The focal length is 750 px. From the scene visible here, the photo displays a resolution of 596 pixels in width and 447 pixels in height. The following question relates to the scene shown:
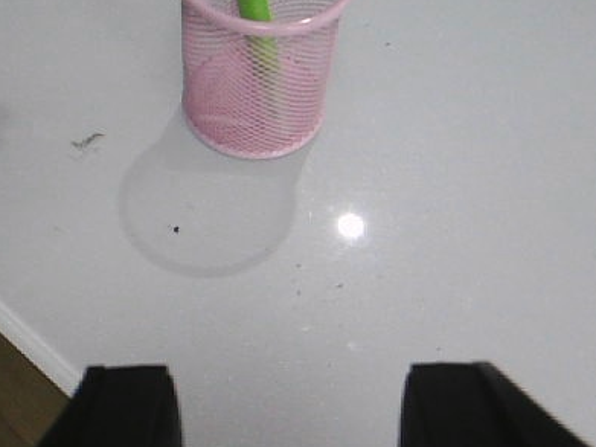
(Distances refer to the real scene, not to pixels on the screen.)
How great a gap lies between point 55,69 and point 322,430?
0.255 metres

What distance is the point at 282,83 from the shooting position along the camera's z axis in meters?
0.364

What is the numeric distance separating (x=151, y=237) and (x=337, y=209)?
99 millimetres

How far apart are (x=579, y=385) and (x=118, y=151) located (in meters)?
0.262

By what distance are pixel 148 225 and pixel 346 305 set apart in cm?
10.9

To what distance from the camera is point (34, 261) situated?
14.42 inches

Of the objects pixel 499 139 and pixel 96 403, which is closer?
pixel 96 403

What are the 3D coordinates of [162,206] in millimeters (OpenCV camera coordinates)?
(-71, -9, 390)

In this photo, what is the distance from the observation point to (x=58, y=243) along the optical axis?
0.373m

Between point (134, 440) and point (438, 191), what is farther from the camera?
point (438, 191)

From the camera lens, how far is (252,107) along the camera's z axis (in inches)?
14.88

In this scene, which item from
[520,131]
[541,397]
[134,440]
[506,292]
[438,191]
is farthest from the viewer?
[520,131]

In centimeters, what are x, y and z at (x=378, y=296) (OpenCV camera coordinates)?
(4.0, 3.7, 37.7)

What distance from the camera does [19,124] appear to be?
409mm

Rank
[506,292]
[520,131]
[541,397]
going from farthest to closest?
1. [520,131]
2. [506,292]
3. [541,397]

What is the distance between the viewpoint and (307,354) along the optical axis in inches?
14.04

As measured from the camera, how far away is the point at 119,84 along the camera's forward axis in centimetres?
43.1

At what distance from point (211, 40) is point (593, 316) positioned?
0.232 meters

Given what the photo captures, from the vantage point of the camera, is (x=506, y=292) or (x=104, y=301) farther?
(x=506, y=292)

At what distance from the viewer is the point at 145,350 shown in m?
0.349

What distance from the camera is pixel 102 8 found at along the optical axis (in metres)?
0.462

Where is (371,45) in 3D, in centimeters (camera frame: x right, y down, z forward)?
(4.5, -11.1, 46.9)
